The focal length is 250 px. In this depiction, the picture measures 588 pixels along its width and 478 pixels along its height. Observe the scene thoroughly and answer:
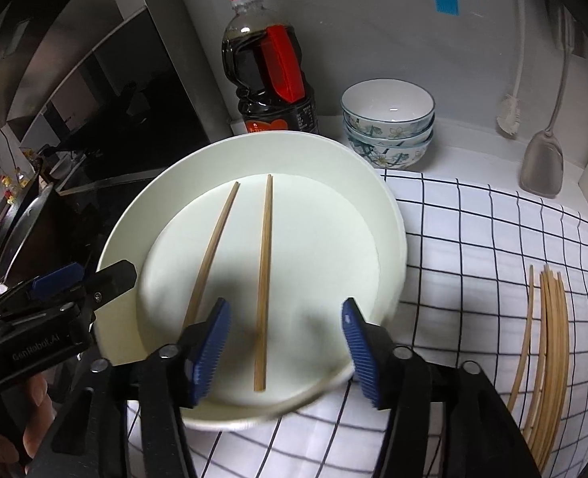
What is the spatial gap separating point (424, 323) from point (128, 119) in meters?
0.510

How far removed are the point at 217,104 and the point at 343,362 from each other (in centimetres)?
40.2

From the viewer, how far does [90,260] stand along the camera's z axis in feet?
0.863

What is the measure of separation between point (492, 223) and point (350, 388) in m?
0.238

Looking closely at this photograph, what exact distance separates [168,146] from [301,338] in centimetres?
37.7

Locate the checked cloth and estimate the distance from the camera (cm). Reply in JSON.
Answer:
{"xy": [485, 223], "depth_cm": 22.2}

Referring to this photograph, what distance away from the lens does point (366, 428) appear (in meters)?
0.147

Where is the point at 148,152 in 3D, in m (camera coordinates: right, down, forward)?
(-0.273, -0.166, 0.386)

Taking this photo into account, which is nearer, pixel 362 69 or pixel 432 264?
pixel 432 264

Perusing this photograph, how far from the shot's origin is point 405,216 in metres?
0.250

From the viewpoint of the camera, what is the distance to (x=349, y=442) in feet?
0.467

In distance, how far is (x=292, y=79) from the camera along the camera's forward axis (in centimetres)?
23.0

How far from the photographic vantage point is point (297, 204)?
26.3 centimetres

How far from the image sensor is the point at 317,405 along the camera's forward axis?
0.166 meters

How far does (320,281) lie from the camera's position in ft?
0.684

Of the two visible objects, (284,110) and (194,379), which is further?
(284,110)

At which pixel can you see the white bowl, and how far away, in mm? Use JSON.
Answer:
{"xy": [389, 215], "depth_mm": 176}

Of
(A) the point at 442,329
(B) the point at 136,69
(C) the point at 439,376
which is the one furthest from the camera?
(B) the point at 136,69

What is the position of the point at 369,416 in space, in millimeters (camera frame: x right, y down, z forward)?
(62, 141, 153)
